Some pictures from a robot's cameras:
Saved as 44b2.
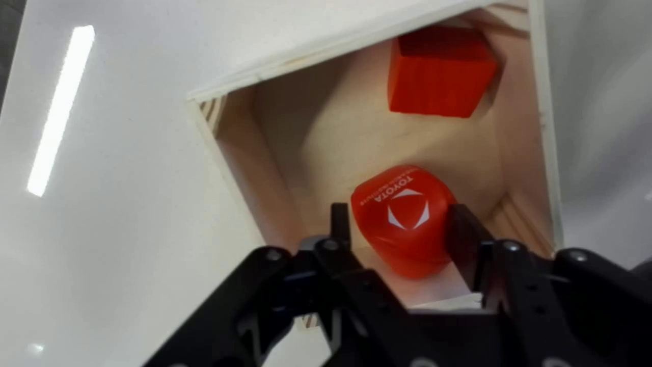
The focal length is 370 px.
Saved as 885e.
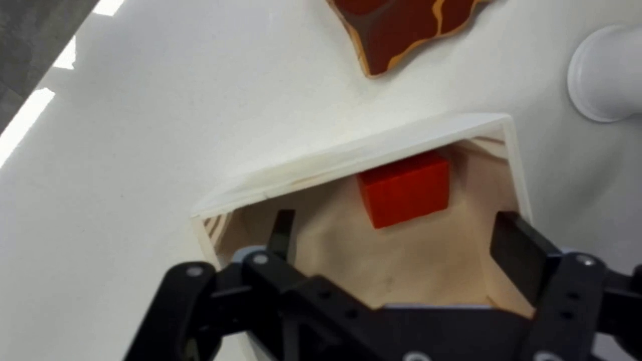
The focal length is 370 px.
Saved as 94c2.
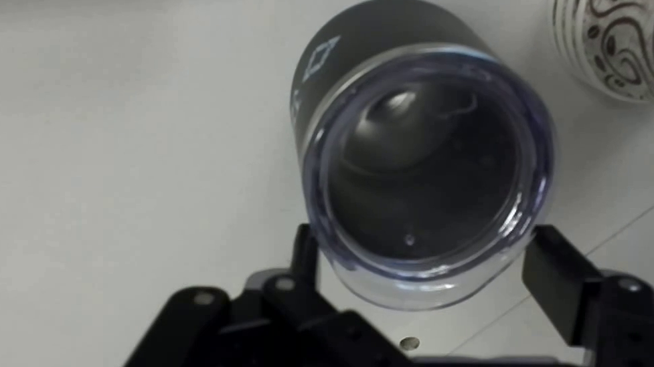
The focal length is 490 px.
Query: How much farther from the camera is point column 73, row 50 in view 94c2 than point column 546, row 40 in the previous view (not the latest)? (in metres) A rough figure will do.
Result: 0.04 metres
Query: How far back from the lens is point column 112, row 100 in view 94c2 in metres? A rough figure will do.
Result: Around 0.25 metres
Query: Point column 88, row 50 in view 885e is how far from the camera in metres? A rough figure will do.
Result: Around 0.19 metres
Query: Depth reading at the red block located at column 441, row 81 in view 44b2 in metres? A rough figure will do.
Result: Around 0.16 metres
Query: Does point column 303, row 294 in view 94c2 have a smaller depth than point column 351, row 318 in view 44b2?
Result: No
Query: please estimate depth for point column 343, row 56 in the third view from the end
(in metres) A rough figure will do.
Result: Around 0.19 metres
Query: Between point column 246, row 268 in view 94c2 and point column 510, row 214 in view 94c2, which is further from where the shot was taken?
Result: Point column 246, row 268 in view 94c2
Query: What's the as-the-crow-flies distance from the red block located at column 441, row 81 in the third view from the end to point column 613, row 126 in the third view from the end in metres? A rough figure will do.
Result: Around 0.11 metres
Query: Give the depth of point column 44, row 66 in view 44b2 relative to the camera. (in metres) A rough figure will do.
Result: Around 0.21 metres
